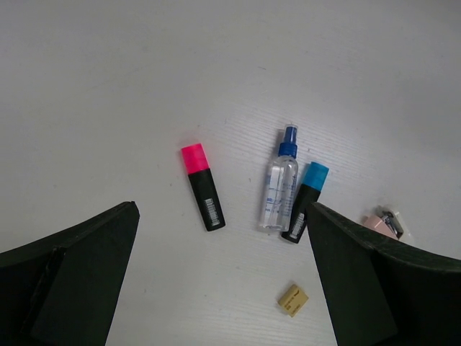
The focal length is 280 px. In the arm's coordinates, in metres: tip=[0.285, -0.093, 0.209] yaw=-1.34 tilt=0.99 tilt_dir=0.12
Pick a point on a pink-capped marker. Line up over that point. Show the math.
Pink-capped marker: at (204, 198)
Where the gripper would land: (201, 205)
Offset right in the picture ~ 0.003 m
Offset up in the picture ~ 0.009 m
Picture right, in the arm's axes = (cos(yaw), sin(yaw)) = (cos(-1.34), sin(-1.34)) = (0.229, -0.973)
Picture up, in the arm's axes = (-sin(yaw), cos(yaw)) = (0.973, 0.229)
Move = offset right * picture right + offset up * picture up = 0.003 * (0.229, -0.973) + 0.009 * (0.973, 0.229) = (0.009, -0.001) m
Target = tip + move = (0.285, -0.093) + (0.009, -0.001) = (0.294, -0.094) m
Length of the move = sqrt(0.009**2 + (-0.001)**2) = 0.009 m
Lined up to begin with (within 0.02 m)? 0.009 < 0.02, so yes
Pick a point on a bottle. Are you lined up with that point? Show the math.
Bottle: at (277, 193)
Where the gripper would land: (201, 205)
Offset right in the picture ~ 0.092 m
Offset up in the picture ~ 0.014 m
Picture right, in the arm's axes = (cos(yaw), sin(yaw)) = (cos(-1.34), sin(-1.34)) = (0.229, -0.973)
Picture up, in the arm's axes = (-sin(yaw), cos(yaw)) = (0.973, 0.229)
Move = offset right * picture right + offset up * picture up = 0.092 * (0.229, -0.973) + 0.014 * (0.973, 0.229) = (0.035, -0.086) m
Target = tip + move = (0.285, -0.093) + (0.035, -0.086) = (0.320, -0.179) m
Length of the move = sqrt(0.035**2 + (-0.086)**2) = 0.093 m
Lined up (within 0.02 m)? 0.093 >= 0.02, so no
